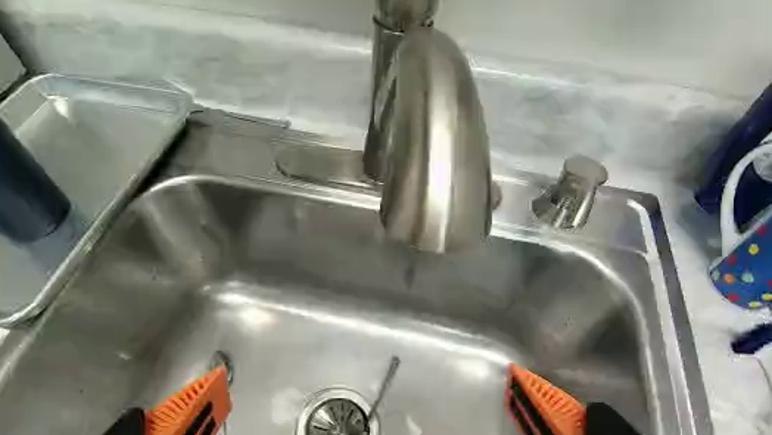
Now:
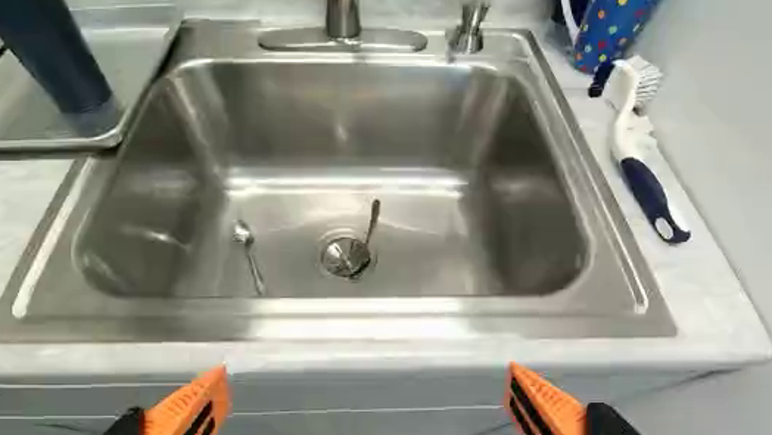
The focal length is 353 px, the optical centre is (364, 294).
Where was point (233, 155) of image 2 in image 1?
[230, 268]
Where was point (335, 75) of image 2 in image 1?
[365, 221]
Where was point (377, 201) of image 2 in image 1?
[397, 359]
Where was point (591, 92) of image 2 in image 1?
[738, 346]
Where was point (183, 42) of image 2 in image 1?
[186, 141]
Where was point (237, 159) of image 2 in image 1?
[235, 273]
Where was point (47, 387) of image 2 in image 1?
out of view
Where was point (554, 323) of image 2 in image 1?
out of view
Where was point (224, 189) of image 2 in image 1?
[212, 306]
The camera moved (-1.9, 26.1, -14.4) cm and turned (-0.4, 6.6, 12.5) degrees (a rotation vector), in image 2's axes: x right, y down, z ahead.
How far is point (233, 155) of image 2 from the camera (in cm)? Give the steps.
Same point in image 1: (230, 268)
Lens distortion: small
Without the rotation = (230, 268) rotated by (0.4, -6.6, -12.5) degrees = (178, 300)
Parallax in y = 300 - 155 = 145 px
Pixels from centre = 300 - 294 = 6 px
Depth = (focal length * move down - pixels from centre * move ahead) / parallax = (353 * 26.1 - 6 * (-14.4)) / 145 = (9213.3 - (-86.4)) / 145 = 9299.7 / 145 = 64.1 cm
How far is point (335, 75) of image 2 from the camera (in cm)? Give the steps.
Same point in image 1: (365, 221)
Lens distortion: small
Without the rotation = (365, 221) rotated by (0.4, -6.6, -12.5) degrees = (308, 224)
Parallax in y = 224 - 75 = 149 px
Pixels from centre = 224 - 294 = -70 px
Depth = (focal length * move down - pixels from centre * move ahead) / parallax = (353 * 26.1 - (-70) * (-14.4)) / 149 = (9213.3 - 1008) / 149 = 8205.3 / 149 = 55.1 cm
